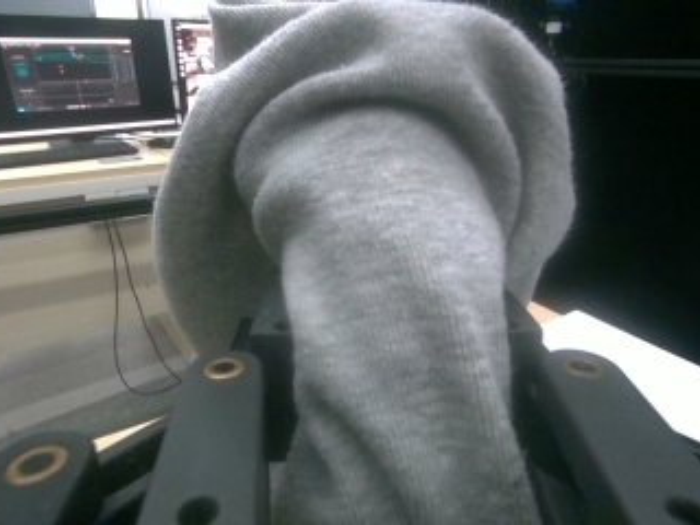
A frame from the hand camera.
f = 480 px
**Could you work out the distance between the point at (219, 318) and the monitor at pixel (57, 71)? A rough figure will do.**
65 inches.

**I'd like to know which is nearer the camera: the grey cloth at pixel (392, 272) or the monitor at pixel (57, 71).**
The grey cloth.

**Check: the point at (668, 162) nearer than 19 inches to camera?**
No.

**Less than 3 inches between the lens and the point at (219, 318)?**
No.

**Depth-wise, which is further back, the point at (193, 226) or the point at (114, 337)?**
The point at (114, 337).

**Check whether the distance from the camera to the point at (458, 377) is below 1.1 inches.**
No.

